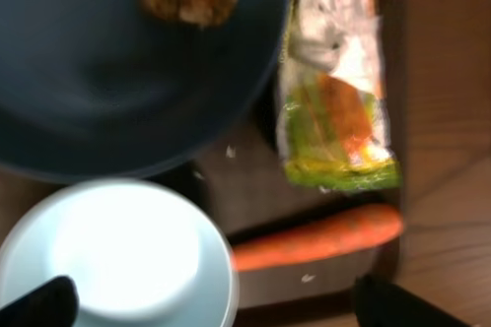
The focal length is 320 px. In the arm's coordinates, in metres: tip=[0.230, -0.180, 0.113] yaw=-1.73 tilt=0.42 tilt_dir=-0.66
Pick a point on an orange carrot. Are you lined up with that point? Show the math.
Orange carrot: pixel (362, 228)
Spot straight below the gripper: (178, 215)
Gap right in the image ≈ 0.121 m
Gap up in the image ≈ -0.009 m
Image right, in the arm's axes = (cos(yaw), sin(yaw)) = (cos(-1.73), sin(-1.73)) = (-0.159, -0.987)
Image up, in the arm's axes = (-sin(yaw), cos(yaw)) = (0.987, -0.159)
Move = gap right × image right + gap up × image up = 0.121 × (-0.159, -0.987) + (-0.009) × (0.987, -0.159) = (-0.028, -0.118) m
New position = tip + move = (0.230, -0.180) + (-0.028, -0.118) = (0.202, -0.298) m
Length of the move = √((-0.028)² + (-0.118)²) = 0.121 m
Lined up (within 0.02 m)? 0.121 ≥ 0.02, so no
